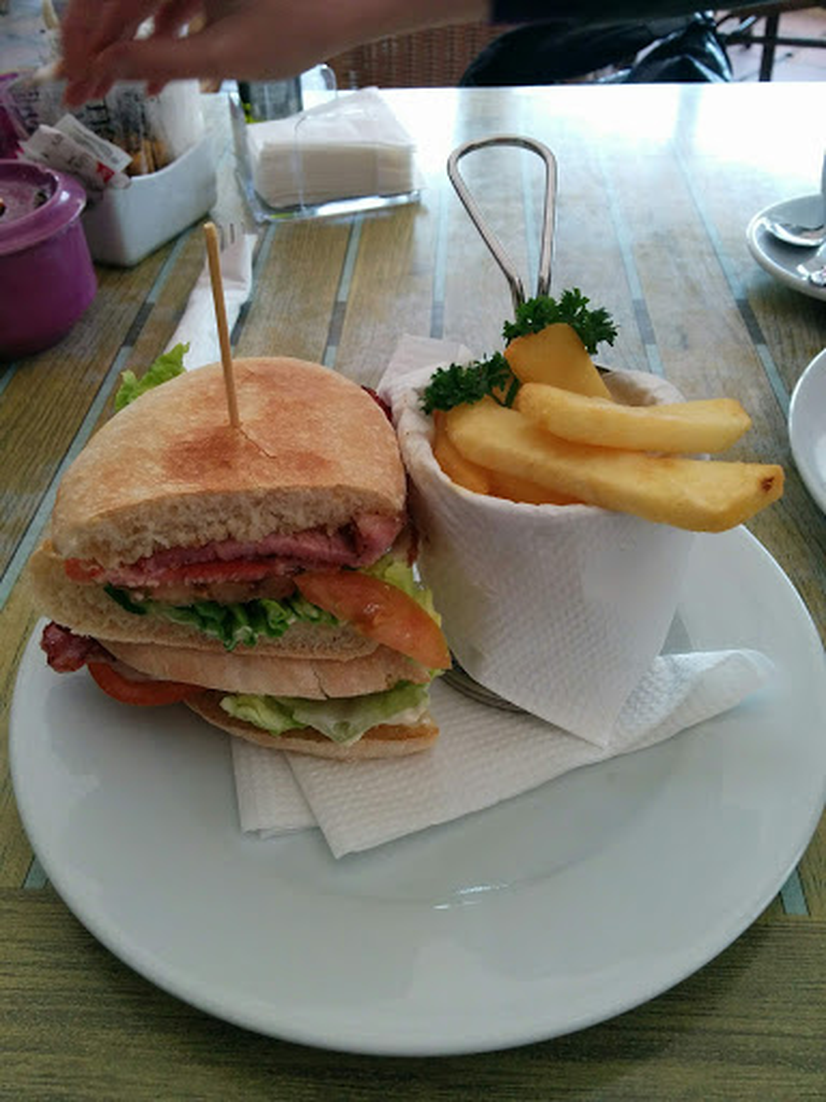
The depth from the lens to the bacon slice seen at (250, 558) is 44 cm.
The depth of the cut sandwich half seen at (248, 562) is 44 cm.
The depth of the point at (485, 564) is 42 cm.
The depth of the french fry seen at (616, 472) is 39 cm.
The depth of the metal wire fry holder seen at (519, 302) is 45 cm.
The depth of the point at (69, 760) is 43 cm.
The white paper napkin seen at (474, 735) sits 44 cm from the camera.
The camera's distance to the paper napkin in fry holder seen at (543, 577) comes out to 42 cm.
